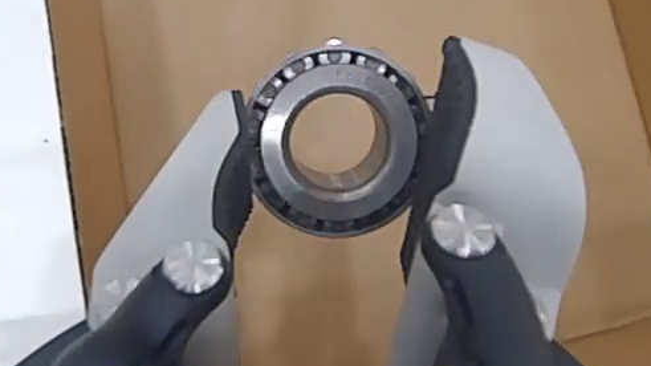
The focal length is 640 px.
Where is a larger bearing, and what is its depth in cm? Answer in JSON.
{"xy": [365, 195], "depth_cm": 12.3}
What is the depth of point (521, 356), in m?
0.070
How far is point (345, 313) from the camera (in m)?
0.220
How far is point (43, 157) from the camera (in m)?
0.228
